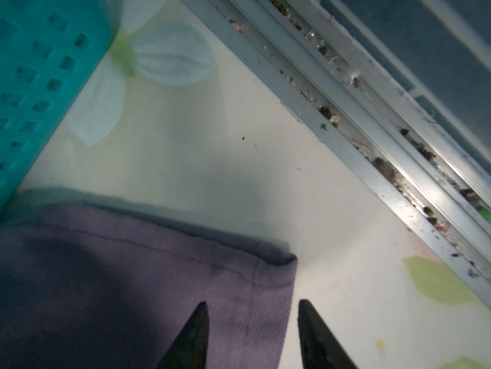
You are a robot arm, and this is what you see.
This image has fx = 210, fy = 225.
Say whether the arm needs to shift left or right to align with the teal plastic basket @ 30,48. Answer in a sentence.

From the hand's current position, the teal plastic basket @ 30,48 is to the left.

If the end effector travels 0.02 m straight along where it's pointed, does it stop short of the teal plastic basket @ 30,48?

yep

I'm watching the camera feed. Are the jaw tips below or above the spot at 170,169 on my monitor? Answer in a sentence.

In the picture, the jaw tips are below the spot at 170,169.

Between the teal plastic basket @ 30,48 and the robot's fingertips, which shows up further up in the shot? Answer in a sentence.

The teal plastic basket @ 30,48 is further up in the shot.

